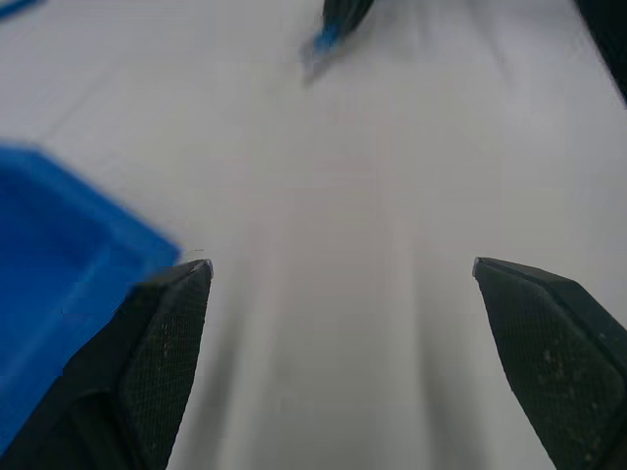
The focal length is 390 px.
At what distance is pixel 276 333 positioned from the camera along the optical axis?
17.5cm

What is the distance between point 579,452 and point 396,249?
13.6cm

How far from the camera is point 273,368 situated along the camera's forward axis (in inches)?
6.47

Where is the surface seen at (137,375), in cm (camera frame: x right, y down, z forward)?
(-2.8, 2.2, 6.1)

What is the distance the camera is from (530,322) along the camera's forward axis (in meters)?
0.076

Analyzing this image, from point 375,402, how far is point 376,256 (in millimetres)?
72

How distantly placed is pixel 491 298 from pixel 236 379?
0.369 feet

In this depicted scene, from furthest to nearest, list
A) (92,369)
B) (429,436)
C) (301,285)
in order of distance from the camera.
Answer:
1. (301,285)
2. (429,436)
3. (92,369)

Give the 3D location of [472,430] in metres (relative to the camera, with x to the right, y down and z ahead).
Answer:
(0.057, 0.070, 0.137)

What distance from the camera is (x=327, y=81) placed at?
29.6cm

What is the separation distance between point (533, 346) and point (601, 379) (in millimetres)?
17

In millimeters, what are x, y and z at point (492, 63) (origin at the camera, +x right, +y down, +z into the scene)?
(134, -130, 286)

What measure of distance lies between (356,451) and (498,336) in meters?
0.077

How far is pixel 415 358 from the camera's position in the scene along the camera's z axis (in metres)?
0.158

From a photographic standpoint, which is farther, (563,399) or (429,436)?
(429,436)

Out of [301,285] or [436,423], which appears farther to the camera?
[301,285]

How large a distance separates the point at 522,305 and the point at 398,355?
89mm

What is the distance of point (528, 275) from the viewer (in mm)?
79

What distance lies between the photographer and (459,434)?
13.7cm

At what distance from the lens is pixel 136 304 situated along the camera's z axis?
0.070m

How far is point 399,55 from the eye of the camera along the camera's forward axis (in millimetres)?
305

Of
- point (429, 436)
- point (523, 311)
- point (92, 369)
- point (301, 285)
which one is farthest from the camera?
point (301, 285)

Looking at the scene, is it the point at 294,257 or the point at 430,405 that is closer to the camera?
the point at 430,405
